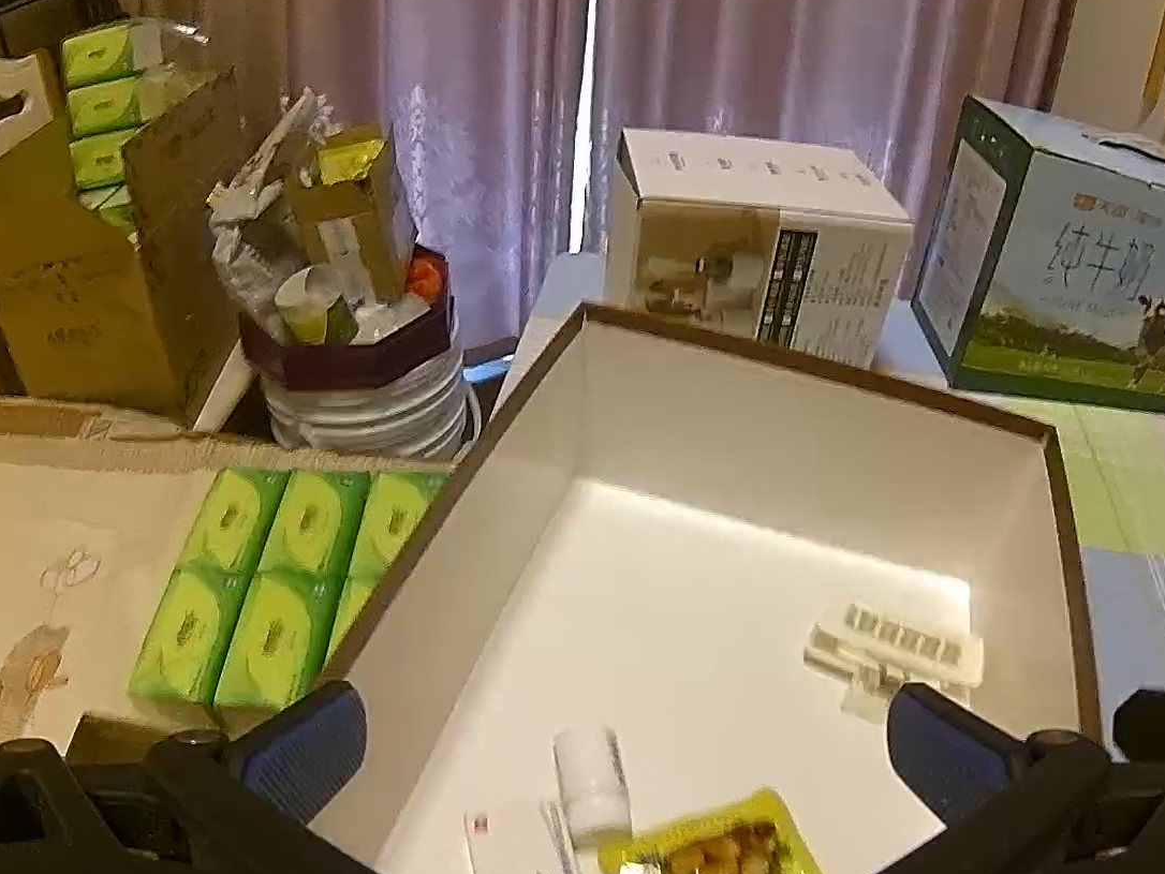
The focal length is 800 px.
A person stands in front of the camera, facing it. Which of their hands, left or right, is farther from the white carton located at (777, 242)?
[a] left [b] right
[b]
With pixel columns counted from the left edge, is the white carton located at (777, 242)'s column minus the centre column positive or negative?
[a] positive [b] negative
[a]
